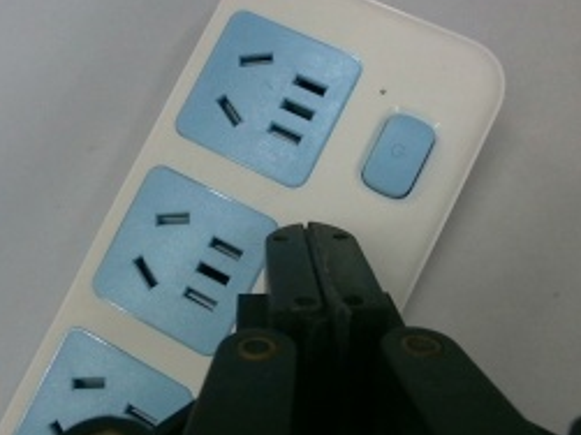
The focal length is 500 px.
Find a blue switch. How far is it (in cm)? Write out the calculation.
Pixel: (399, 153)
Edge pixels: (379, 193), (416, 119)
Apparent span = √((416 - 379)² + (193 - 119)²) = 83 px
Real span ≈ 1.9 cm
Depth = focal length × real span / apparent span = 500 × 1.9 / 83 = 11.4 cm
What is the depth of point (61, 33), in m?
0.16
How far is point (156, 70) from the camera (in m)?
0.15
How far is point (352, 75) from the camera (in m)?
0.12
